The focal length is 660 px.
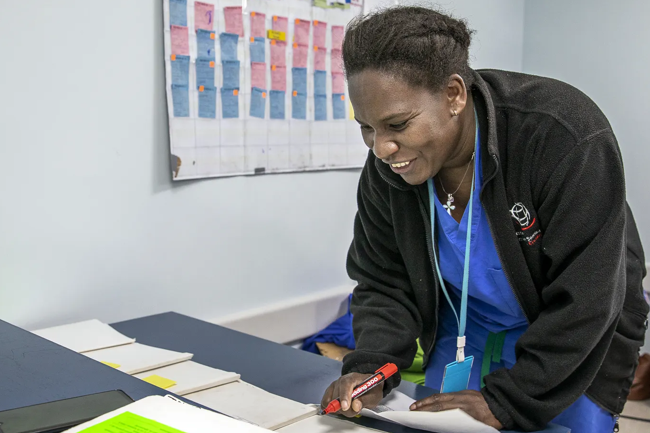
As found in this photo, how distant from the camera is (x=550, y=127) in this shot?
3.85ft

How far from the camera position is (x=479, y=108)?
1.27 m

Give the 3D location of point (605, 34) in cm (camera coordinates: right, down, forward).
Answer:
(144, -94, 344)

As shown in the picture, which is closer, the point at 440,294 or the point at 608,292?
the point at 608,292

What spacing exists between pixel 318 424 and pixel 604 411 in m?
0.59

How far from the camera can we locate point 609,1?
3.41 m

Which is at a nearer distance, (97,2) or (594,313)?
(594,313)

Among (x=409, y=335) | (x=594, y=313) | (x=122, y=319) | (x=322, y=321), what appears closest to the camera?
(x=594, y=313)

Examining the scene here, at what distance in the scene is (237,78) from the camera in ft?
6.91

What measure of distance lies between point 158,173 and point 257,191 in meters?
0.40

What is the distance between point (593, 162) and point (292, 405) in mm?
686

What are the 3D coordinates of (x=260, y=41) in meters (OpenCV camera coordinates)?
(-0.21, -0.58, 2.17)

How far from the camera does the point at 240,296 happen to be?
223cm

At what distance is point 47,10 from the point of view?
1.65 m

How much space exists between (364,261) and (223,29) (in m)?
0.99

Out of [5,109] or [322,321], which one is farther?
[322,321]

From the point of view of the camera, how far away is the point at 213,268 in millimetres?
2128

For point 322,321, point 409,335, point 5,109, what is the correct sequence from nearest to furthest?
point 409,335 → point 5,109 → point 322,321

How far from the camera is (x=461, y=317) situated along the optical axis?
137 cm

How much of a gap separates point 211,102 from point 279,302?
30.3 inches

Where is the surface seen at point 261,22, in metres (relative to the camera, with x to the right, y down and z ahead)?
(-0.21, -0.64, 2.16)

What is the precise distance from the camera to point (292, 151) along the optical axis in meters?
2.34

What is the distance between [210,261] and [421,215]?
0.97 meters
